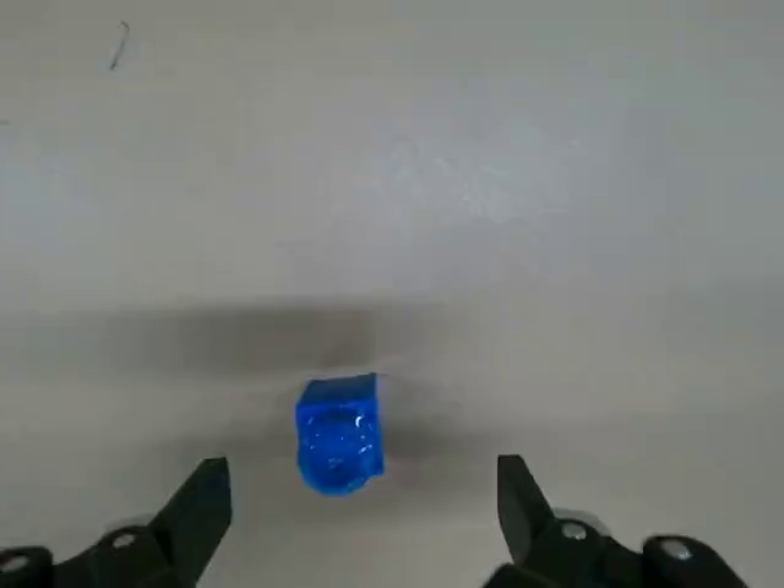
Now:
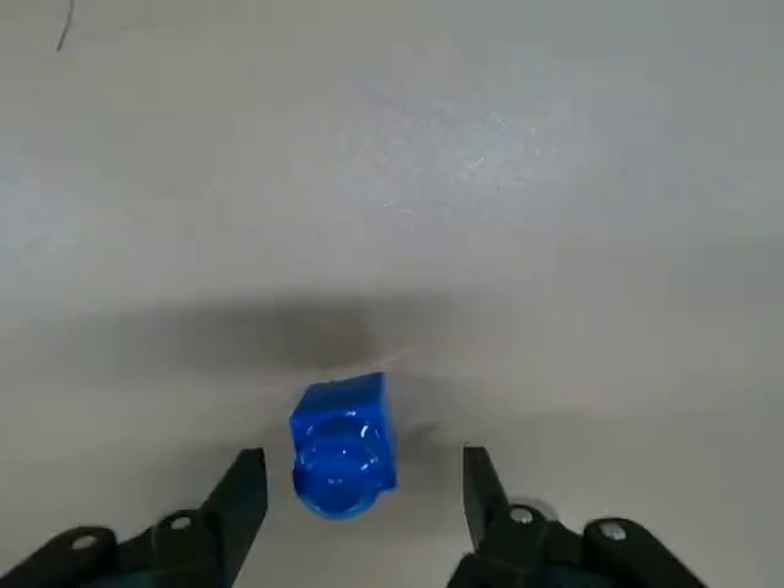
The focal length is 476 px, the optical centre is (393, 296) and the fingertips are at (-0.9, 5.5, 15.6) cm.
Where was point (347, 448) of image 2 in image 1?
[345, 435]
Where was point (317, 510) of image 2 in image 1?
[317, 485]
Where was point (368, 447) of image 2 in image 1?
[363, 436]
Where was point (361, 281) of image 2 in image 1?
[363, 291]
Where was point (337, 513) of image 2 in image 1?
[335, 490]
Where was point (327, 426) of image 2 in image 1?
[328, 416]
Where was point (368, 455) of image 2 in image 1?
[363, 442]
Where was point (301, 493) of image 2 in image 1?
[304, 470]
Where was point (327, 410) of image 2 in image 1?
[328, 403]
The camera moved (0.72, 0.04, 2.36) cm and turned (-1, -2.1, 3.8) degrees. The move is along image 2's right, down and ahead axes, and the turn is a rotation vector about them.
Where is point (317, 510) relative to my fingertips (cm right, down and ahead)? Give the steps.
In image 1: (317, 485)
Lens distortion: small
Without the rotation = (317, 485) rotated by (1, 2.1, -3.8) degrees = (347, 479)
Disparity in y = 479 − 510 = -31 px
Pixels from centre = 479 − 296 = 183 px
Depth = (focal length × move down − pixels from centre × move ahead) / disparity = (476 × 0.04 − 183 × 2.36) / (-31) = (19.04 − 431.88) / (-31) = -412.84 / (-31) = 13.3 cm
Right of the camera = (x − centre x) × depth / focal length = (317 − 393) × 13.3 / 476 = -2.1 cm
Down from the camera = (y − centre y) × depth / focal length = (510 − 296) × 13.3 / 476 = 6.0 cm
Offset = (right, down, depth) − fingertips = (-2.1, 6.0, 13.3) − (-0.9, 5.5, 15.6) = (-1.2, 0.5, -2.3) cm
If I closed now, would that point be between the fingertips? yes
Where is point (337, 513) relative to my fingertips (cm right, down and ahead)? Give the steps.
In image 1: (335, 490)
Lens distortion: small
Without the rotation = (335, 490) rotated by (1, 2.1, -3.8) degrees = (366, 483)
Disparity in y = 483 − 513 = -30 px
Pixels from centre = 483 − 296 = 187 px
Depth = (focal length × move down − pixels from centre × move ahead) / disparity = (476 × 0.04 − 187 × 2.36) / (-30) = (19.04 − 441.32) / (-30) = -422.28 / (-30) = 14.1 cm
Right of the camera = (x − centre x) × depth / focal length = (337 − 393) × 14.1 / 476 = -1.7 cm
Down from the camera = (y − centre y) × depth / focal length = (513 − 296) × 14.1 / 476 = 6.4 cm
Offset = (right, down, depth) − fingertips = (-1.7, 6.4, 14.1) − (-0.9, 5.5, 15.6) = (-0.8, 0.9, -1.5) cm
If I closed now, would that point be between the fingertips? yes
